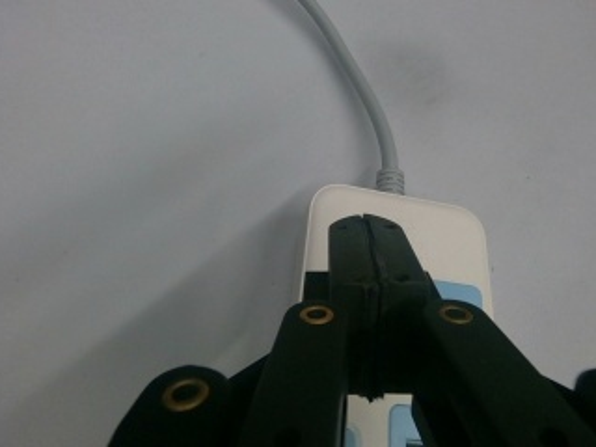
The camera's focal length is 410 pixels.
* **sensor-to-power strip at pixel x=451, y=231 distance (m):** 0.151
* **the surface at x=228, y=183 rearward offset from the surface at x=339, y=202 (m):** 0.029
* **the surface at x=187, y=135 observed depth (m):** 0.185
